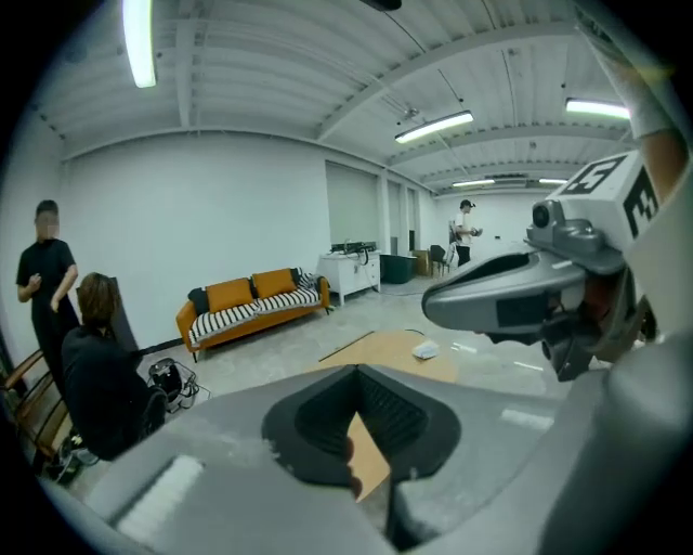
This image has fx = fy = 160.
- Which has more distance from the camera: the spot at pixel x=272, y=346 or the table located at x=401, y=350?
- the spot at pixel x=272, y=346
